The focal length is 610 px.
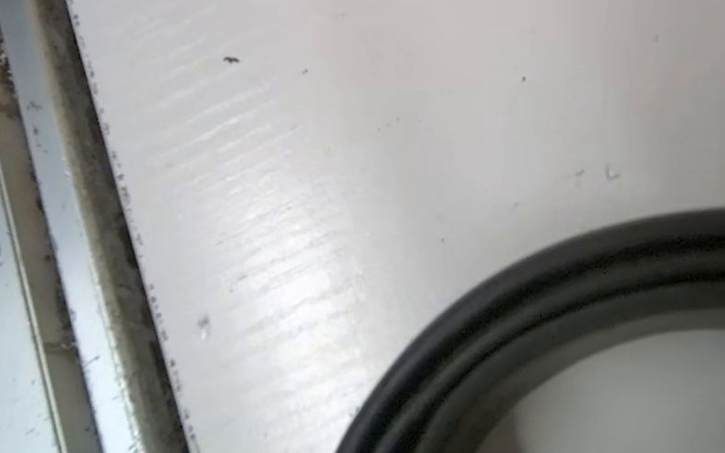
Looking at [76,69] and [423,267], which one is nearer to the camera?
[423,267]

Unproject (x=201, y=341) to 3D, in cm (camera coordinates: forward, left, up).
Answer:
(13.7, 3.4, -2.3)

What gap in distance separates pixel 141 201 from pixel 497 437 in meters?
0.09

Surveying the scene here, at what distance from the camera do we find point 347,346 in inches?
5.02

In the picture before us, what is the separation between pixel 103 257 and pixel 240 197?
36 millimetres

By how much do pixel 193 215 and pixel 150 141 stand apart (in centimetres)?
2.1

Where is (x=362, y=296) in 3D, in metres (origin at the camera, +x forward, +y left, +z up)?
(0.128, -0.001, -0.013)

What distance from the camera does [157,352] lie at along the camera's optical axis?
14.7cm

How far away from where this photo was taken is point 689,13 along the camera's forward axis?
12.1cm

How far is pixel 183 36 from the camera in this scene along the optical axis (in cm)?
15.2

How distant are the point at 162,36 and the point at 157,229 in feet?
0.15

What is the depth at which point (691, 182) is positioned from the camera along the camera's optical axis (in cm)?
11.6

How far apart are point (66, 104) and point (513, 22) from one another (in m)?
0.11

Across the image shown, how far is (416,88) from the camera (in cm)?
13.4

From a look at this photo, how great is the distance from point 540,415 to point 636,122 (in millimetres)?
57

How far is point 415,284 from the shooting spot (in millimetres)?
126

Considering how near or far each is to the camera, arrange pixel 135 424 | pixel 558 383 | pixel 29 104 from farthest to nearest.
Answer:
pixel 29 104 → pixel 135 424 → pixel 558 383

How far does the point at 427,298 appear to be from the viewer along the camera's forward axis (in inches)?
4.91

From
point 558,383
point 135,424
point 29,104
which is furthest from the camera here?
point 29,104

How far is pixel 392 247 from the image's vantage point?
0.13m

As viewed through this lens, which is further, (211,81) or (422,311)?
(211,81)

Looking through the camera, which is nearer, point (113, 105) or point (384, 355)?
point (384, 355)

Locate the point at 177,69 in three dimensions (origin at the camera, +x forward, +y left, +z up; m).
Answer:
(0.151, 0.044, 0.035)
